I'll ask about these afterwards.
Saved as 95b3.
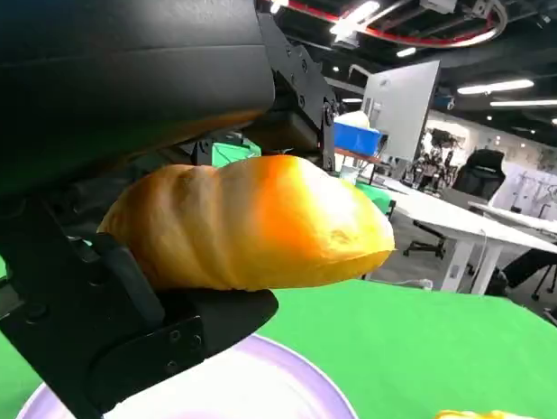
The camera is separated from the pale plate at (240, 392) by 0.26 m.
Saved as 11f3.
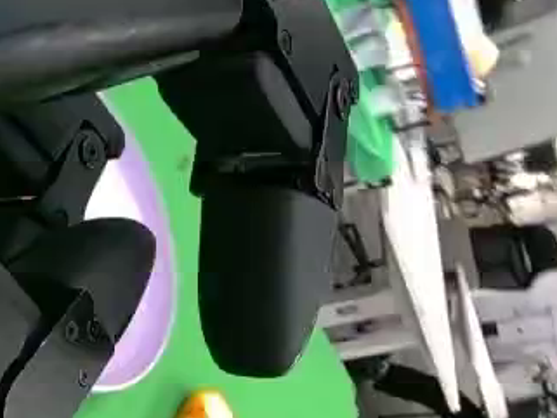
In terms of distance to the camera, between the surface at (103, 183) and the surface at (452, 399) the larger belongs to the surface at (452, 399).
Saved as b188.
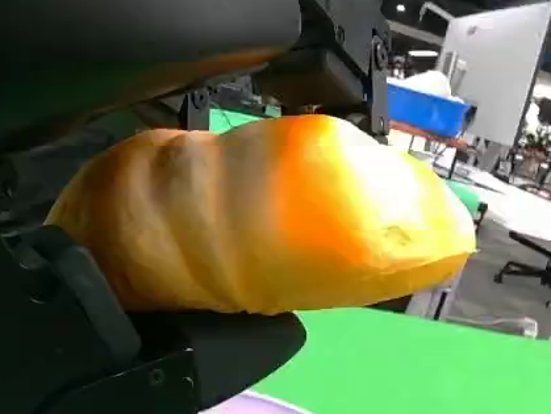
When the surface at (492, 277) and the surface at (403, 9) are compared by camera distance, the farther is the surface at (403, 9).
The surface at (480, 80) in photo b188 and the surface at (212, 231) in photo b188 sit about 1.46 m from each other.
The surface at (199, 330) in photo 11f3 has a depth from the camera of 0.54 m.
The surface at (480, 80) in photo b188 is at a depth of 1.39 m.
